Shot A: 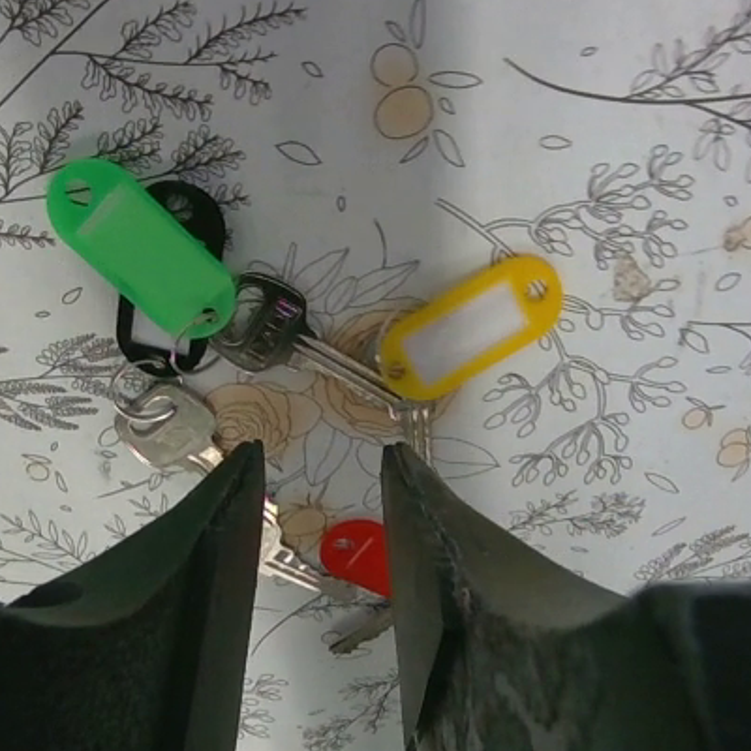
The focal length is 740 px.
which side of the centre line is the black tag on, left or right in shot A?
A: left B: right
A
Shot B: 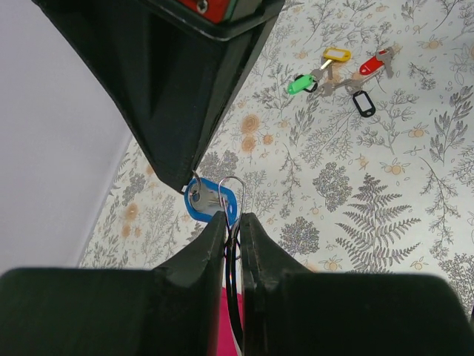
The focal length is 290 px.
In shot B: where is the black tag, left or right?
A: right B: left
A
